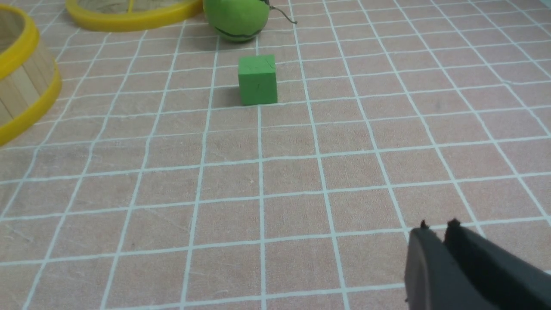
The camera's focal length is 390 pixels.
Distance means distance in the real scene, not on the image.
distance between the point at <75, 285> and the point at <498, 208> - 11 inches
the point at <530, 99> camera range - 14 inches
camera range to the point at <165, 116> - 15 inches
